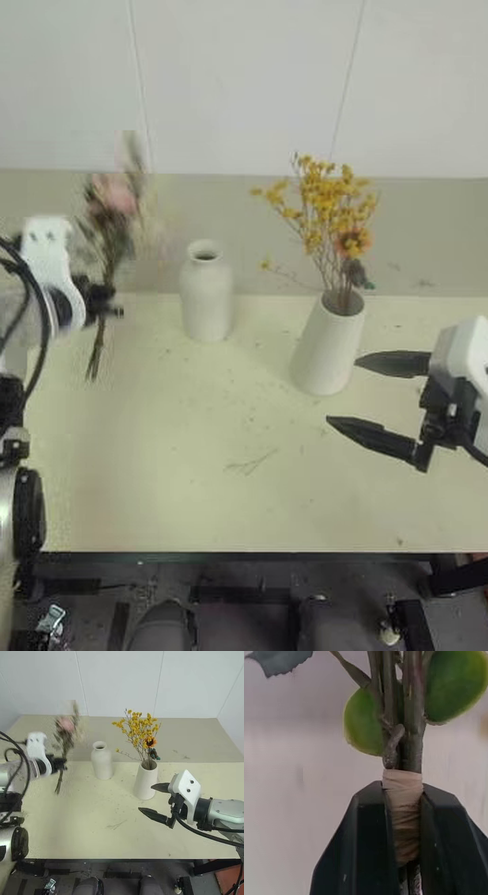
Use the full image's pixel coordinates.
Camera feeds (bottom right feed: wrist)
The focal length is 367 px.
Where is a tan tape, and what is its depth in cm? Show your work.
Pixel: (404, 814)
Edges: (402, 770), (402, 865)
Size in the image = 865 − 770 = 95 px
Real size ≈ 2.4 cm
Depth = focal length × real size / size in the image = 367 × 2.4 / 95 = 9.3 cm
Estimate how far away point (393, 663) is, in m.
0.100
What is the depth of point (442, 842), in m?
0.071
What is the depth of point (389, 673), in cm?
10.0
